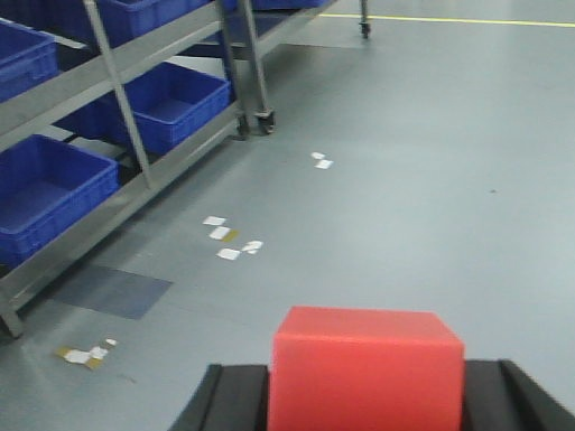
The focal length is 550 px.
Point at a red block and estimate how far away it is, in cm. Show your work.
Location: (367, 381)
Opposite edges: (269, 413), (460, 420)
Span in the image = √((460 − 269)² + (420 − 413)²) = 191 px
True span ≈ 3.4 cm
Distance from the camera = focal length × true span / span in the image = 550 × 3.4 / 191 = 9.8 cm
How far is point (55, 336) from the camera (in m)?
1.606
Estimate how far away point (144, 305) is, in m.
1.672
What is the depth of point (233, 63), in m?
2.278
